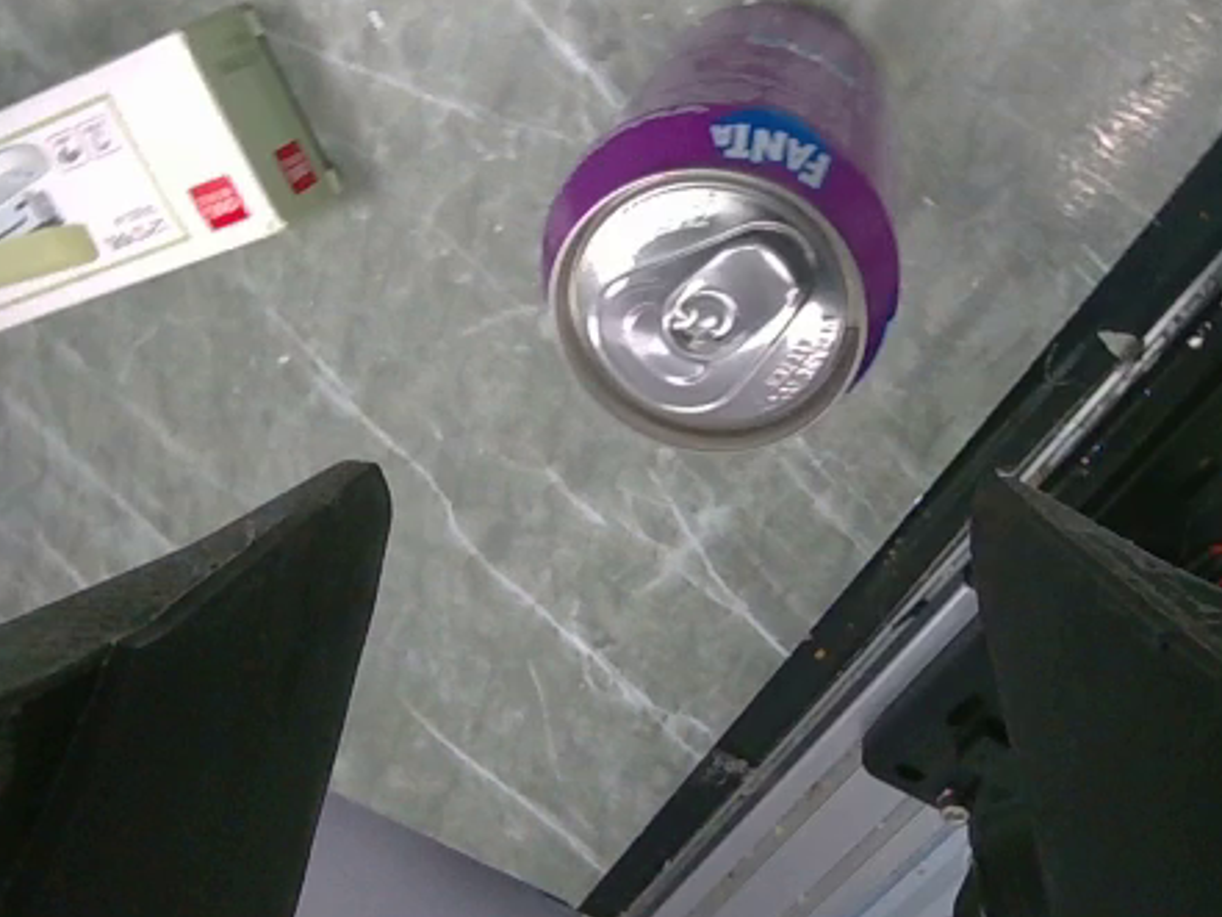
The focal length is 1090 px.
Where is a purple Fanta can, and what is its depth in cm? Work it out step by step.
Pixel: (721, 242)
Endpoints: (544, 246), (889, 212)
Span in the image = √((889 − 544)² + (246 − 212)²) = 347 px
Actual span ≈ 6.0 cm
Depth = focal length × actual span / span in the image = 1090 × 6.0 / 347 = 18.8 cm
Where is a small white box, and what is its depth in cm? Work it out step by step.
Pixel: (173, 156)
Endpoints: (59, 88), (144, 277)
Span in the image = √((144 − 59)² + (277 − 88)²) = 207 px
Actual span ≈ 5.2 cm
Depth = focal length × actual span / span in the image = 1090 × 5.2 / 207 = 27.4 cm
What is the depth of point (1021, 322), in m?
0.30
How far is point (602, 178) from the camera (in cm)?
18.4
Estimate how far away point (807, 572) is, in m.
0.35
